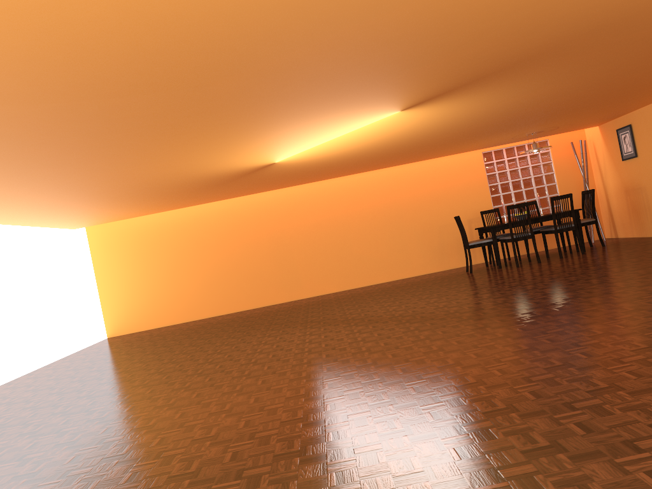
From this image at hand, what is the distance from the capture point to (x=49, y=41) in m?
2.09

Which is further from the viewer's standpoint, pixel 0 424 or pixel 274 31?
pixel 0 424

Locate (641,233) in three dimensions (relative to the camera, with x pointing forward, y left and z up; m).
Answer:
(7.94, -4.44, 0.15)

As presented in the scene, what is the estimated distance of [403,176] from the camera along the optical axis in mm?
8876

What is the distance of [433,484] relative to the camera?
5.60ft

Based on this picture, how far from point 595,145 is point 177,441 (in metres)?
8.13

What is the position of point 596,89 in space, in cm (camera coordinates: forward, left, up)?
(537, -258, 147)

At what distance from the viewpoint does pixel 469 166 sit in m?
8.89

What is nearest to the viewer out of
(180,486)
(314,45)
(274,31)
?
(180,486)

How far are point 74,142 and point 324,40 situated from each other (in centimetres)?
185

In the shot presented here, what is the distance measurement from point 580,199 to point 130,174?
6968mm

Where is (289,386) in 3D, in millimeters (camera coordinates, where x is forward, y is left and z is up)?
(3298, 214, -831)

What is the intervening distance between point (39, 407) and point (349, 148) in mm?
3676

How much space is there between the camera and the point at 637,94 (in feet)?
20.3

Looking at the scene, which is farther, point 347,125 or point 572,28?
point 347,125

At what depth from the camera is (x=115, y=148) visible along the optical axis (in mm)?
3937

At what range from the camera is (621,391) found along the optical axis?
7.10ft

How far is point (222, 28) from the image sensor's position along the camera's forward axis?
228cm

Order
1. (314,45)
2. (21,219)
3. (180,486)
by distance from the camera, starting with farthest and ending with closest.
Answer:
1. (21,219)
2. (314,45)
3. (180,486)

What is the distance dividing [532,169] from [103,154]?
6.91 meters

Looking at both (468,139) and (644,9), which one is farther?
(468,139)

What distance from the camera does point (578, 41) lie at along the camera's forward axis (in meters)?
3.55

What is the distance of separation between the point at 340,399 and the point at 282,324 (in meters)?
3.45
